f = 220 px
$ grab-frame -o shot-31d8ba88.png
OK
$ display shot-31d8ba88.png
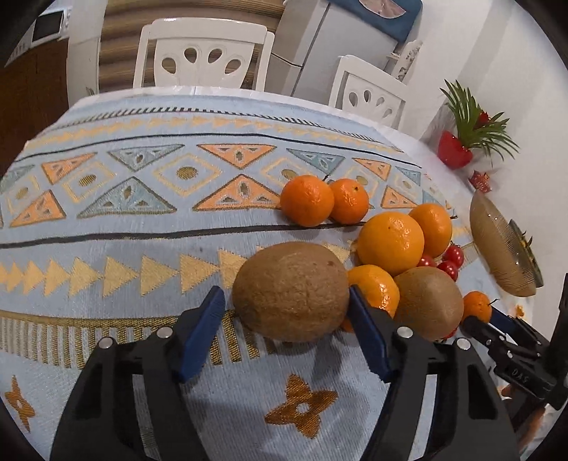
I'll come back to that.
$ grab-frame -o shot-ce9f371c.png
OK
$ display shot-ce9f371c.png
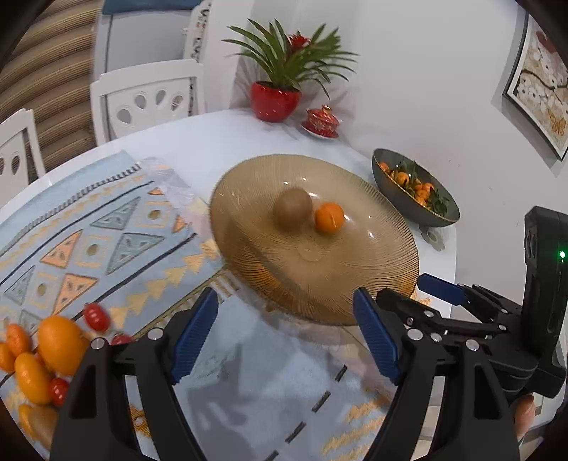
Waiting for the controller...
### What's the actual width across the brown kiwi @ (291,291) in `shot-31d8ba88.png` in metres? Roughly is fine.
0.06

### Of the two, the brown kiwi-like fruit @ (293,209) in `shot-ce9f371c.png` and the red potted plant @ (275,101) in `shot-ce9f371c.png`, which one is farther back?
red potted plant

